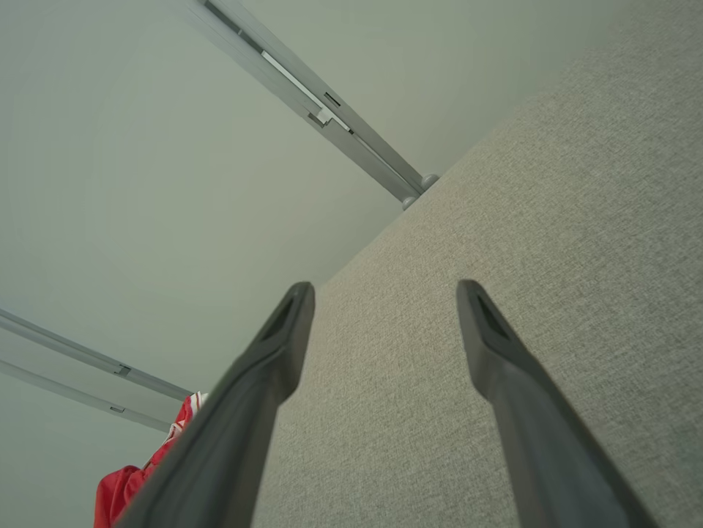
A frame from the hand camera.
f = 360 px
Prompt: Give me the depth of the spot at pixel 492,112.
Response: Estimated at 659mm.

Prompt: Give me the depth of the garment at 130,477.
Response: Estimated at 504mm.

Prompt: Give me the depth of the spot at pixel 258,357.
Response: Estimated at 80mm.

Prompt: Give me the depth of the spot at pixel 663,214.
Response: Estimated at 176mm.

